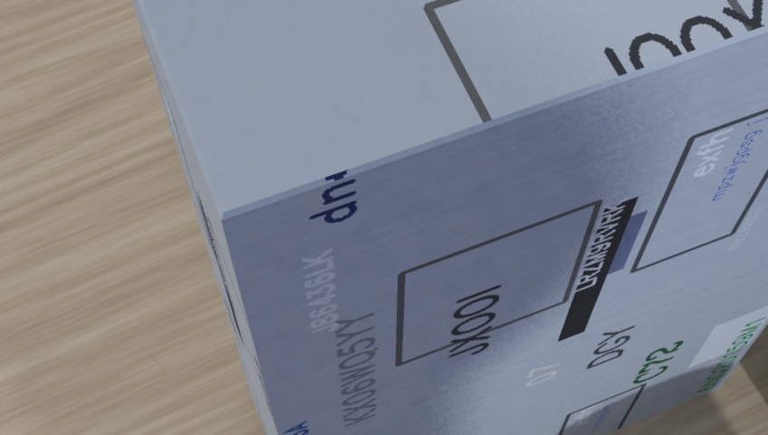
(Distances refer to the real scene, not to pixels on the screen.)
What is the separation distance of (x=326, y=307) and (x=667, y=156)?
0.071 m

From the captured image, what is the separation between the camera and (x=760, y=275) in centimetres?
31.2

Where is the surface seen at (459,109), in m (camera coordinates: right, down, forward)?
(0.012, -0.017, 0.183)

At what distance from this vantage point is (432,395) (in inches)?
11.39

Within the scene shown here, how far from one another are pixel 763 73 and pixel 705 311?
0.423ft

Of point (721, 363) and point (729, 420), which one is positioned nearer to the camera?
point (721, 363)

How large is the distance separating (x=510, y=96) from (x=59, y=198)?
0.997ft

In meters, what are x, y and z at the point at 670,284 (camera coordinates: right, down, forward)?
(0.072, 0.017, 0.288)

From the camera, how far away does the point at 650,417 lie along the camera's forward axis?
408mm

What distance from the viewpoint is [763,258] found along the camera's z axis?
0.300m

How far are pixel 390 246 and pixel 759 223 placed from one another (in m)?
0.112

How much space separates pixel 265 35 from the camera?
19.0cm

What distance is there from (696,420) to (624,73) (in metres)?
0.251

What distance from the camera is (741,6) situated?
193 mm

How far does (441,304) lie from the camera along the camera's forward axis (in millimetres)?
239

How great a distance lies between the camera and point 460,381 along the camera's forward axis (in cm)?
28.9

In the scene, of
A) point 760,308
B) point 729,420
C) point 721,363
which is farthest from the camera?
point 729,420

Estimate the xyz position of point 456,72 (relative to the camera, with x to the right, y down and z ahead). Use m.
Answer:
(0.012, -0.024, 0.187)

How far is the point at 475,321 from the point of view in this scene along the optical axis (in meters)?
0.256

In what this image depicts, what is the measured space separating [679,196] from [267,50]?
9.8cm

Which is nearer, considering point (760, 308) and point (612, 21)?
point (612, 21)

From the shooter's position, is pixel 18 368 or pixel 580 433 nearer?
pixel 580 433

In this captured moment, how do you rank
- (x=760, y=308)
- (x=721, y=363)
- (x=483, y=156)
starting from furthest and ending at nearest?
(x=721, y=363) → (x=760, y=308) → (x=483, y=156)
